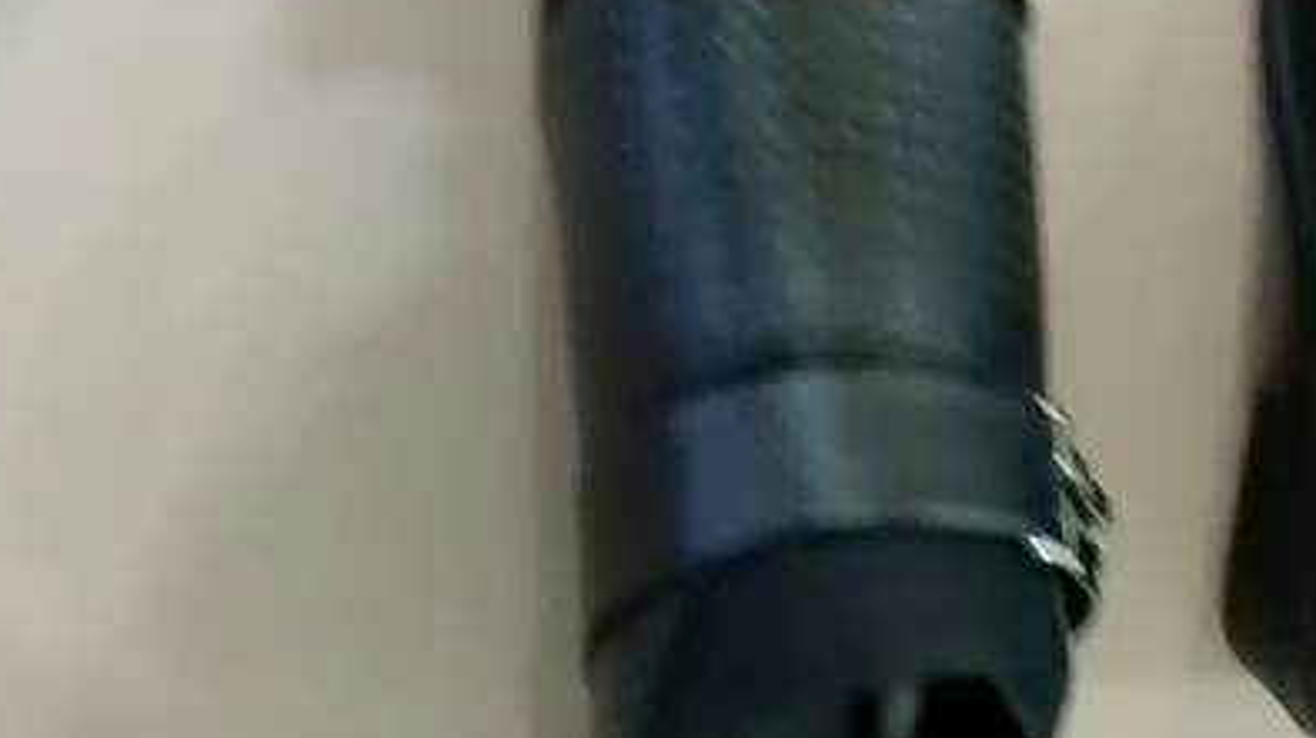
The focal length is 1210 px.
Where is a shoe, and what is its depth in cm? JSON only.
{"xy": [843, 509], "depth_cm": 14.2}
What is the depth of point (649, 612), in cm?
15.2
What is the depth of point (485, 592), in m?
0.24
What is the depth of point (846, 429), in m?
0.14
